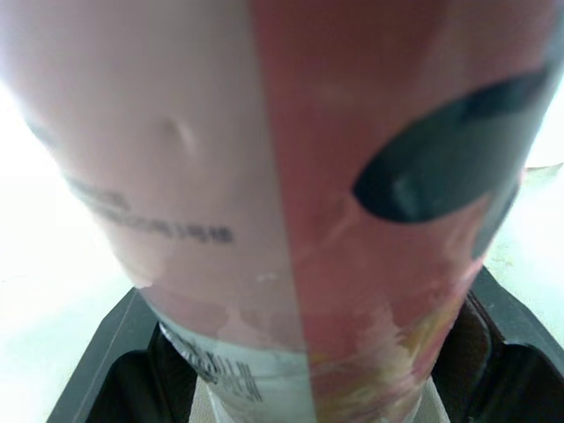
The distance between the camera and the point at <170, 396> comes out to 6.7 cm.
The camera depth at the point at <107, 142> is 4.4 cm.
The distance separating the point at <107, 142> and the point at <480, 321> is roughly 6.6 cm.
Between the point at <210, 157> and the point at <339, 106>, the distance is 1.6 cm.
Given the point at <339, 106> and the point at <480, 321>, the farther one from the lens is the point at <480, 321>.
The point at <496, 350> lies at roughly 5.9 cm from the camera.
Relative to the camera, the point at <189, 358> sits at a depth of 6.2 cm.
